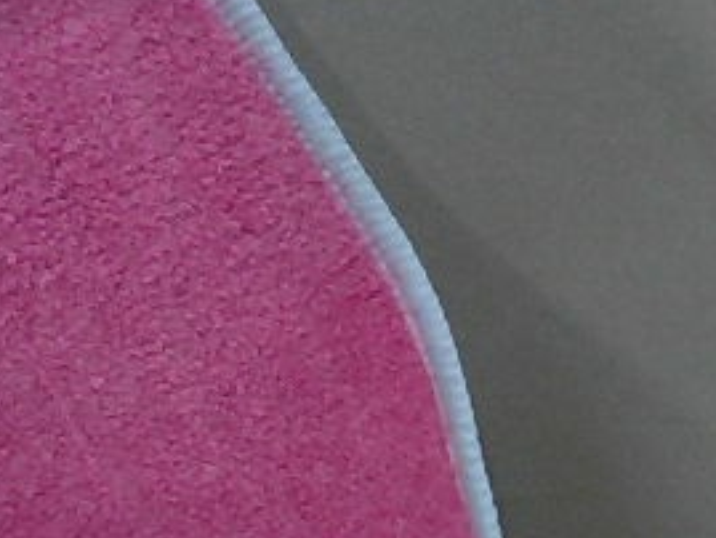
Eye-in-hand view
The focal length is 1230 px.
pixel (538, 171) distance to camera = 8 inches
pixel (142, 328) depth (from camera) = 8 inches
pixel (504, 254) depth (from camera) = 8 inches
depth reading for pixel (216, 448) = 8 inches
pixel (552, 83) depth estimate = 8 inches
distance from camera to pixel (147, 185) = 8 inches
